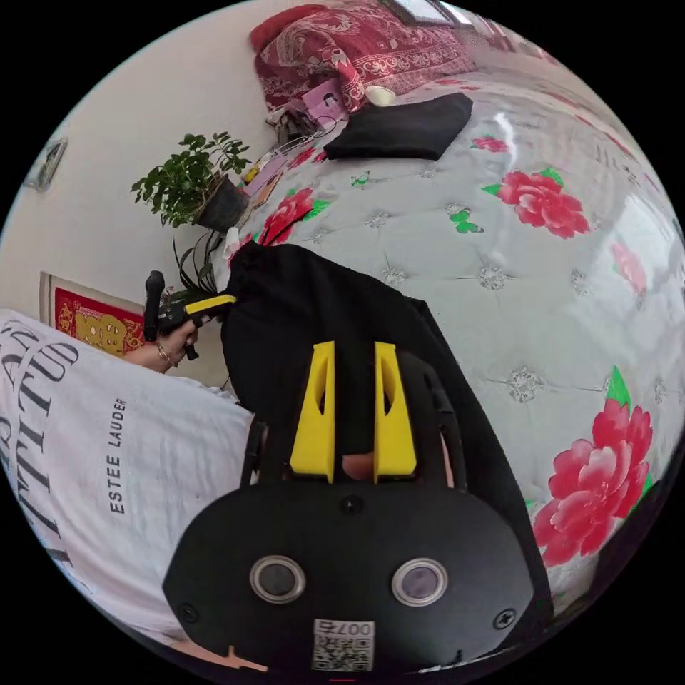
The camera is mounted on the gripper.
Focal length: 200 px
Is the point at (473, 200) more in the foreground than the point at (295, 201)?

yes

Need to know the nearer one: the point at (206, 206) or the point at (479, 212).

the point at (479, 212)

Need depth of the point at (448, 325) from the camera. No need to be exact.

9 inches

